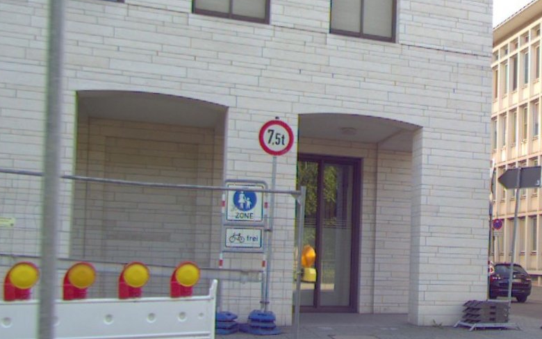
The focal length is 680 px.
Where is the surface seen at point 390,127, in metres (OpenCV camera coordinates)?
(2.52, -0.87, 14.42)

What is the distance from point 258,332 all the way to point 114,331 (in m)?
4.97

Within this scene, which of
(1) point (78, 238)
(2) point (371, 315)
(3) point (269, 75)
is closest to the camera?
(3) point (269, 75)

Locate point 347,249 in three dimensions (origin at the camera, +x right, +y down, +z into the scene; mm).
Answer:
(1762, 1772, 15671)

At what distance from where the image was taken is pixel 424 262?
12.6 meters

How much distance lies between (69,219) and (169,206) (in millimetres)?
1906

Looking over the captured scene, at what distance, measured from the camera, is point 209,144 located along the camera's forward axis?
1503 cm

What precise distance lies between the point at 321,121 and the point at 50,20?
1207 centimetres

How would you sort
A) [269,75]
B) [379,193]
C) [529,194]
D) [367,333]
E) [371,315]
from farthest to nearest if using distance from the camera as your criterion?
[529,194] → [379,193] → [371,315] → [269,75] → [367,333]

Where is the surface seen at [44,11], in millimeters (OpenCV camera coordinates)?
(-650, -442, 2264)

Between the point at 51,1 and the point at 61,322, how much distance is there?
13.4 ft

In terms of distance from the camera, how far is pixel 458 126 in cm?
1296

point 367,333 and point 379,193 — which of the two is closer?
point 367,333

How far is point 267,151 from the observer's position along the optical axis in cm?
1158

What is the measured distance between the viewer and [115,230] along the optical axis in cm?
1469

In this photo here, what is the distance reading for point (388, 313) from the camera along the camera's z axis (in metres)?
13.7

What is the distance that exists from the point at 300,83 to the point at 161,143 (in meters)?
3.88

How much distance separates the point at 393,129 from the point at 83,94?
5910 millimetres

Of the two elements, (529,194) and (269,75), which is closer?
(269,75)

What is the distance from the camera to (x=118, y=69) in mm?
12045

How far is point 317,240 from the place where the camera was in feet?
51.1

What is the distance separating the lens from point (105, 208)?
14.7m
